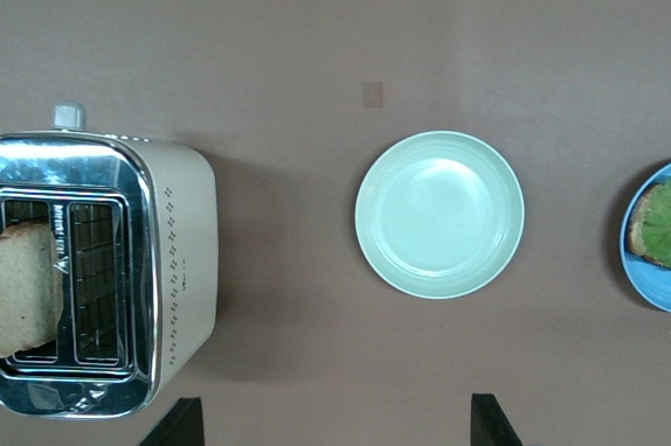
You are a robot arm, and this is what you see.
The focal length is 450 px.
Operator: how far ahead along the gripper direction is the plate seen at (438, 211)
Answer in centimetres. Leave out the unit.
Robot: 39.0
Operator: How far should the end effector advance along its axis to be level with the toaster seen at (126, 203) in centimetres? Leave out the unit.
Robot: 20.8
Operator: What translation of the gripper, in its own frame, lands the fingertips on the toast slice seen at (26, 279) in centimetres? Leave out the unit. Use signs: + is right and up and forward.
Robot: -27.1, 0.8, 20.5
Operator: Looking at the wrist camera feed, what's the up/down separation between the plate seen at (438, 211) and the gripper's pointing line in centimetres? Leave out the unit. Positive means up.
Robot: 5.6
Operator: Where does the toaster lie vertically with respect to the gripper's line of approach, according to the wrist camera in centimetres? Leave out the unit. Positive means up.
Robot: 7.0
Operator: Where is the plate seen at (438, 211) left-right relative to the gripper fingers, and how far in centimetres? Leave out the unit. Positive means right.
Robot: 9.5
